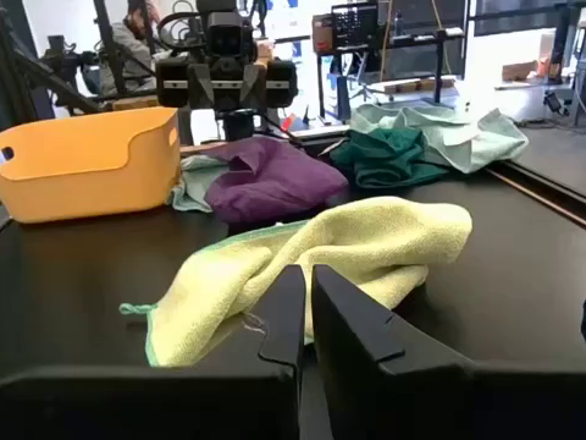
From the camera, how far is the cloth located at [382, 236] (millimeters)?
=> 327
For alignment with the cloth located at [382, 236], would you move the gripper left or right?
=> right
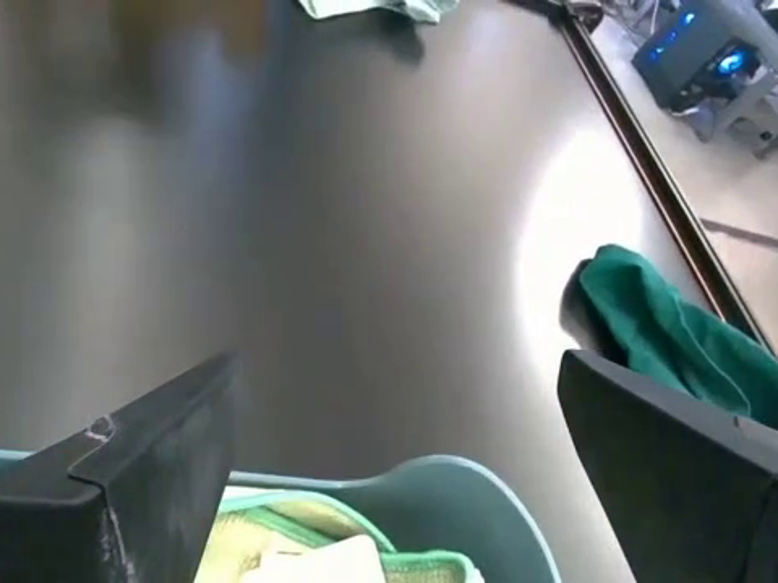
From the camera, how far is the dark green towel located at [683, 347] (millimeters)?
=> 437
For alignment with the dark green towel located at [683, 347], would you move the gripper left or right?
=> right
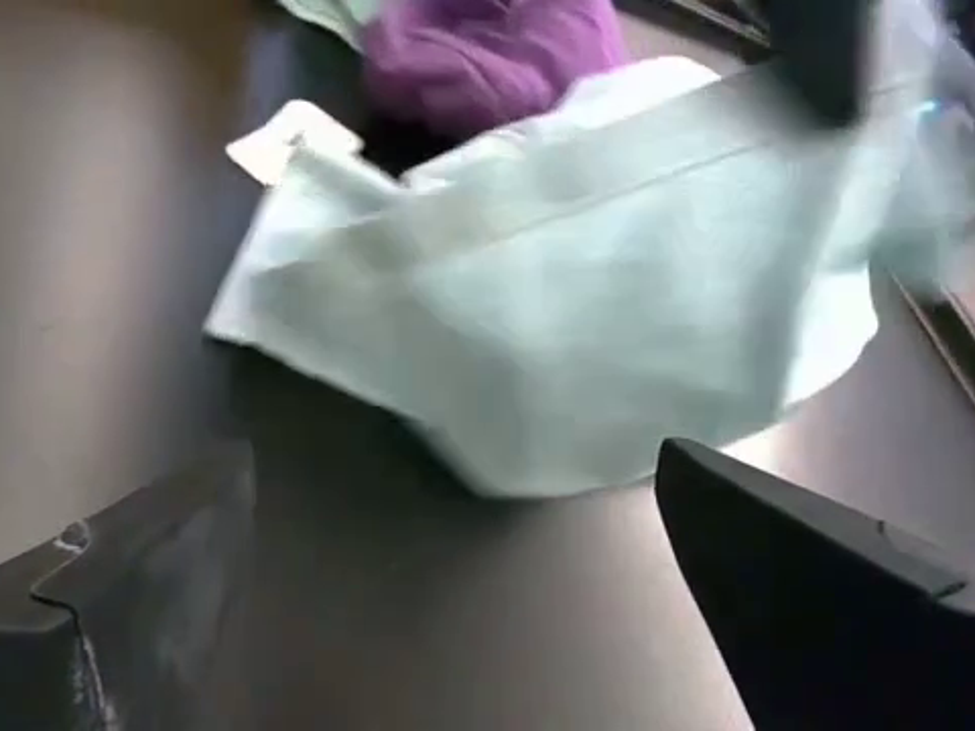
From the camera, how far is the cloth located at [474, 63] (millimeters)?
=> 287
